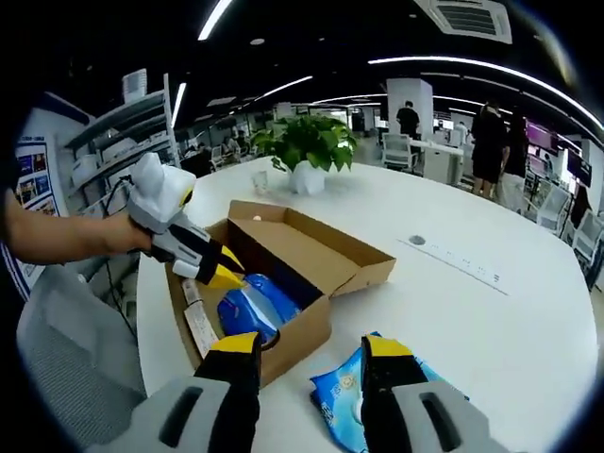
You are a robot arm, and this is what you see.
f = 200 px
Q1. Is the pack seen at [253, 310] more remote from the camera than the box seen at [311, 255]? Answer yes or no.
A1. no

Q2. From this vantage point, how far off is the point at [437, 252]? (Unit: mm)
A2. about 374 mm

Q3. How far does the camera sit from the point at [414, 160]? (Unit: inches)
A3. about 108.3 in

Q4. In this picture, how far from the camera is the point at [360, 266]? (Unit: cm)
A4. about 34.4 cm

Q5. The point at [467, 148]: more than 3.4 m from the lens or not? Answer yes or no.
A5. no

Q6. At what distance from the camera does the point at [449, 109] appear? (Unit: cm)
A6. about 393.9 cm

